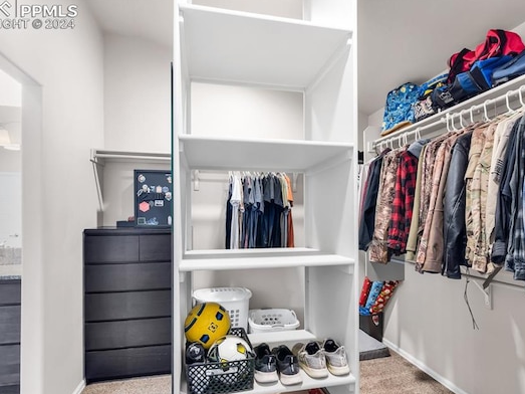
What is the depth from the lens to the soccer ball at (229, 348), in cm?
106.6
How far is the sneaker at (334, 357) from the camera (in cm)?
113.3
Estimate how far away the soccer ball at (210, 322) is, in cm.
118.4
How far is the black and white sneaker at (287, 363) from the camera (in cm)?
110.7
